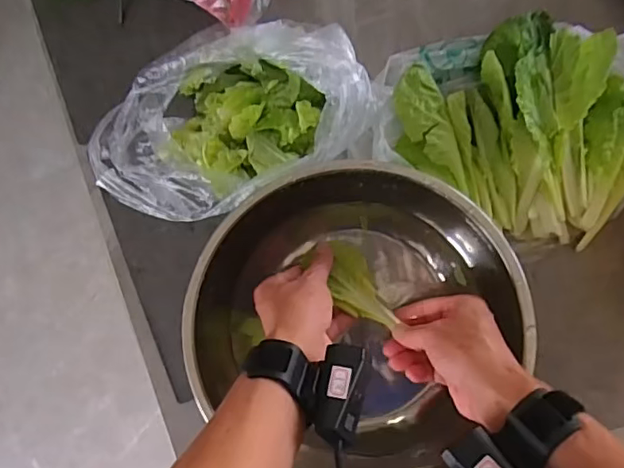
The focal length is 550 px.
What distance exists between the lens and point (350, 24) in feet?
1.910

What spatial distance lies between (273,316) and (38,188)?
113.8 cm

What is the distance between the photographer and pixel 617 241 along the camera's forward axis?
54.9 cm

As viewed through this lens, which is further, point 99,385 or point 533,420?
point 99,385

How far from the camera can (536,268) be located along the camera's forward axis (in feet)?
1.826

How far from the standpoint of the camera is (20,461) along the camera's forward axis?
1347mm

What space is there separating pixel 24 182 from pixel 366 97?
3.856 ft

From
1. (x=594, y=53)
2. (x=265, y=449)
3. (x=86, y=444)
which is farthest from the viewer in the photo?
(x=86, y=444)

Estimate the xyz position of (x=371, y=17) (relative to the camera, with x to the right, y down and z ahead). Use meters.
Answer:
(0.062, -0.227, 0.582)

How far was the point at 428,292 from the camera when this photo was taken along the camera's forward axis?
555mm

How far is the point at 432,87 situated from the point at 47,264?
116.8cm

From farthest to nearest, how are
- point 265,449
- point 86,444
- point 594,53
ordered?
point 86,444, point 594,53, point 265,449

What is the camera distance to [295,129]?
1.822ft

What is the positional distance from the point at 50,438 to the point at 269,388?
1190 mm

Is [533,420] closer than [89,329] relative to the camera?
Yes

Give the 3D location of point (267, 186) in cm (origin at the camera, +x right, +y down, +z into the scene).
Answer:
(-4.1, -4.3, 49.7)

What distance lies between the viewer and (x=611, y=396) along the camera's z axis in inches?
21.39

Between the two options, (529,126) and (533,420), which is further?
(529,126)

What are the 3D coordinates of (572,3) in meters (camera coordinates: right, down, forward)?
(0.259, -0.230, 0.565)

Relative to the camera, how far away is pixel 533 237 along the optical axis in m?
0.550

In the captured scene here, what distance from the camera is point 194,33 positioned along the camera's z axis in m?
0.583

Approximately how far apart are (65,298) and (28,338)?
0.132 m

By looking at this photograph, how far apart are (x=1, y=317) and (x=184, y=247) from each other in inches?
41.13
